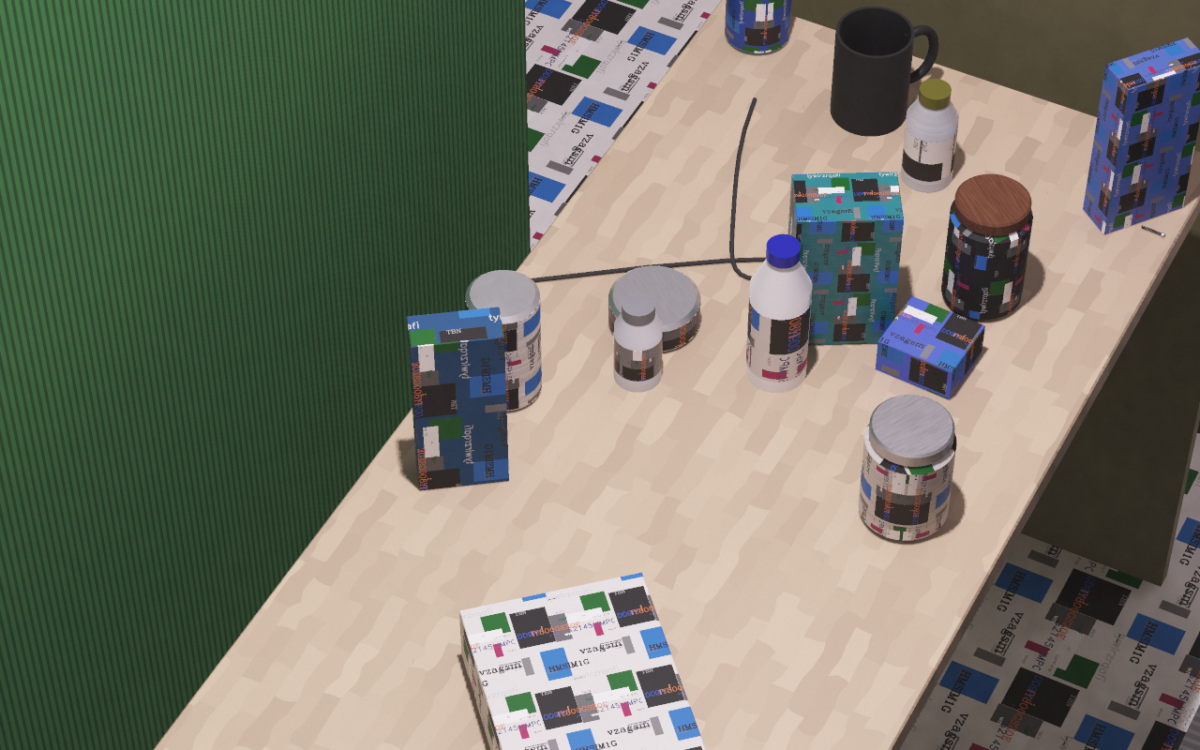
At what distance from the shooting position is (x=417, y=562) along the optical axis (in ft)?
8.84

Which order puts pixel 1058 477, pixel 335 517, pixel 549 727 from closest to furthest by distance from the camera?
pixel 549 727, pixel 335 517, pixel 1058 477

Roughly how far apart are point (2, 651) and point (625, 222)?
70.9 centimetres

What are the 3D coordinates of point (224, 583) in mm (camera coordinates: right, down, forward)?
(-384, 213, 3189)

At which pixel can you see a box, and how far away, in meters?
(930, 347), 2.816 meters

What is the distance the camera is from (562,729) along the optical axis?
8.201 feet

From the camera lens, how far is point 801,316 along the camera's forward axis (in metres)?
2.77

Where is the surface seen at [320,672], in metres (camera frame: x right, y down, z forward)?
(-0.235, 0.249, 2.614)

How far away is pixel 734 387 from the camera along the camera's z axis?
9.299 ft

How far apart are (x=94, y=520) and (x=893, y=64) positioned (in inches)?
34.39

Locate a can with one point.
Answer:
(667, 298)

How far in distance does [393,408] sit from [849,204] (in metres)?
0.83

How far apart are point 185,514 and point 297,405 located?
0.21m

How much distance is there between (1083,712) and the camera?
3.52 m

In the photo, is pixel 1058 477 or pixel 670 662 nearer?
pixel 670 662

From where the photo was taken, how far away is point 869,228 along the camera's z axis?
2.76 m

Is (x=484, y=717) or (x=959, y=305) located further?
(x=959, y=305)

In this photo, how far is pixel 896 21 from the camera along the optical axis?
3.04 m

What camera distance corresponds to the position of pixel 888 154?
3.04 m
